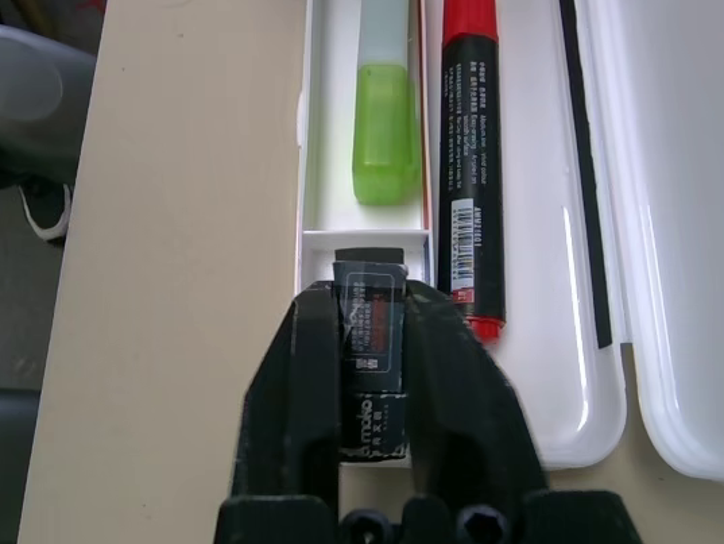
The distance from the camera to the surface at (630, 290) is 145 mm.
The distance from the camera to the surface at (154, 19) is 189 mm.
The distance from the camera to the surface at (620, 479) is 147 mm.
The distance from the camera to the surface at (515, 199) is 164 mm.
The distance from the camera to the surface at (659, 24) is 149 mm.
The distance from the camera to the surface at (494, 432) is 78 mm.
